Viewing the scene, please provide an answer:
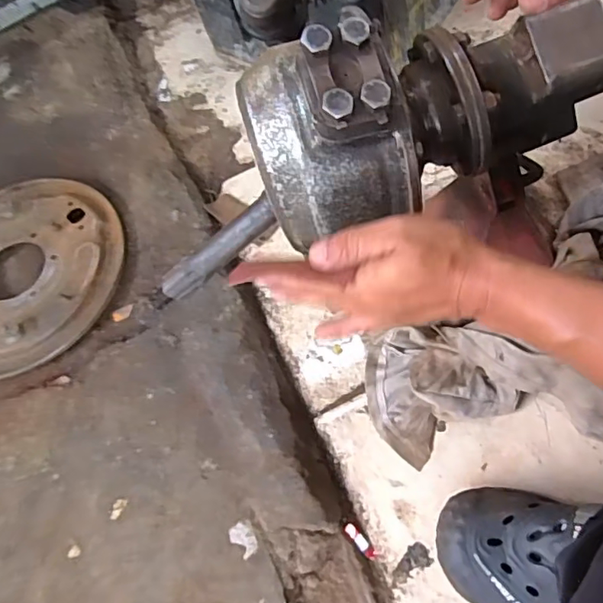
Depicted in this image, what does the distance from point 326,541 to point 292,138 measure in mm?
429

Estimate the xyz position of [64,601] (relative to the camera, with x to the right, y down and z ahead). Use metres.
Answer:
(-0.237, 0.316, 0.639)

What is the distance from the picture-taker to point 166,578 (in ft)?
2.046

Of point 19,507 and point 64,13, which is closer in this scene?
point 19,507

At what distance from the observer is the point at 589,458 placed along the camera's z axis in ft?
1.799

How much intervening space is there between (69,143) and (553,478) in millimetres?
857

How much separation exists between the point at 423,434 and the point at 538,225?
317 mm

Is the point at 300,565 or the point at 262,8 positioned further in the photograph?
the point at 300,565

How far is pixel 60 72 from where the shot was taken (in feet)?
3.247

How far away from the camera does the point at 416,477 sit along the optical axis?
601mm

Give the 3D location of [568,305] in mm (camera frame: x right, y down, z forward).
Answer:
(159, 3, 291)

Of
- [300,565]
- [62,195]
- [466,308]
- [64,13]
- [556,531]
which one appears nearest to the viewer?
[466,308]

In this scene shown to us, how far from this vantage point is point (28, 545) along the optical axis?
0.675 meters

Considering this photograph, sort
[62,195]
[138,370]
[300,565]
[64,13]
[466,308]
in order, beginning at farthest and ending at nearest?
[64,13] > [62,195] > [138,370] > [300,565] > [466,308]

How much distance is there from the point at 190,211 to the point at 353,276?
52.1cm

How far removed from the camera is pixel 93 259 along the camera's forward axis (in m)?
0.800

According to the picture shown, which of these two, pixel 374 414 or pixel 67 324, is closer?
pixel 374 414

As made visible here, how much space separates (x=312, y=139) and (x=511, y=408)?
405 mm

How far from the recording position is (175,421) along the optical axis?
2.261 feet

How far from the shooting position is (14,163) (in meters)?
0.932

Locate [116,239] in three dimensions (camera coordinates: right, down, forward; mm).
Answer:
(-245, -89, 817)

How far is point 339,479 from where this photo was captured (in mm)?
627

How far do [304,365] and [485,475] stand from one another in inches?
10.25
